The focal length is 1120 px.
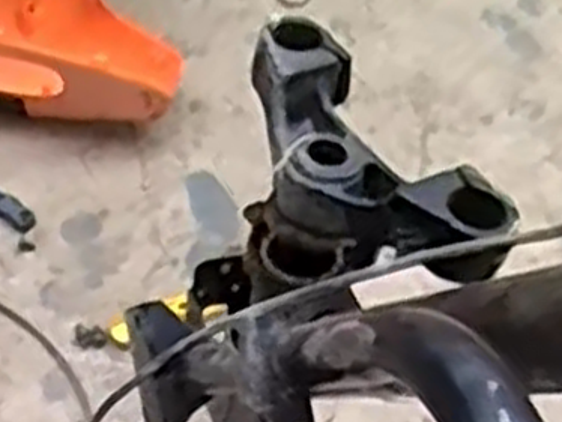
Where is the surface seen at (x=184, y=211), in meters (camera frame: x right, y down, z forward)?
(-0.079, 0.000, 0.918)

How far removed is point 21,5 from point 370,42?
0.323 meters

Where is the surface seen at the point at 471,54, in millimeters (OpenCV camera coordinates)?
(172, -142, 1074)

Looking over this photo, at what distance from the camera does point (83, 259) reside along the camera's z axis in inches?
34.84

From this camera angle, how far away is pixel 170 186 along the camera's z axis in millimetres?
931

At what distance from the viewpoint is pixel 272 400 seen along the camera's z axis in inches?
12.72

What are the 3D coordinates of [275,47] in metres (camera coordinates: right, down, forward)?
(-0.003, -0.081, 0.567)

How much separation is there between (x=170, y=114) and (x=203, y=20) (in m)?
0.128

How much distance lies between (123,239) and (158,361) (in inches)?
18.90

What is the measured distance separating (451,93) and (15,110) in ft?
1.264

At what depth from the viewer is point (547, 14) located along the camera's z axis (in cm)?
112.7

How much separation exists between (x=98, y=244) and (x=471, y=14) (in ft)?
1.446

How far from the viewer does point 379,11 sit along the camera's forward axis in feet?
3.594

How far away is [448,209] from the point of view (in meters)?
0.504

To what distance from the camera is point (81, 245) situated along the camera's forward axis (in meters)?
0.891

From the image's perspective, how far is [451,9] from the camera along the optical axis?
3.624ft

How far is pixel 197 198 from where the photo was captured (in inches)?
36.44
